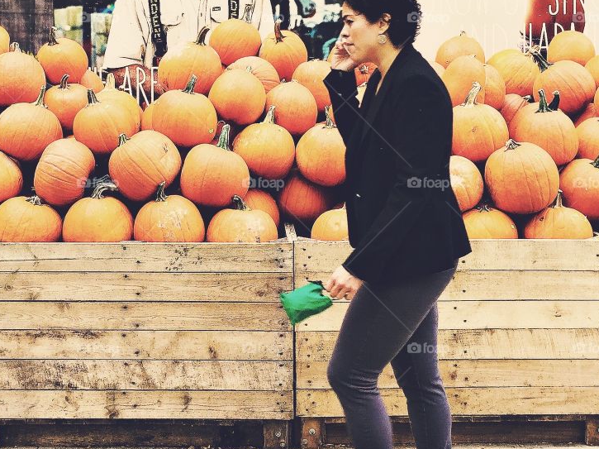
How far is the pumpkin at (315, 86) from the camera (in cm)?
482.4
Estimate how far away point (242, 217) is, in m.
4.223
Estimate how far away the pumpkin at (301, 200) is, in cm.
457.8
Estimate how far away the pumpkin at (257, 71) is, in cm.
493.4
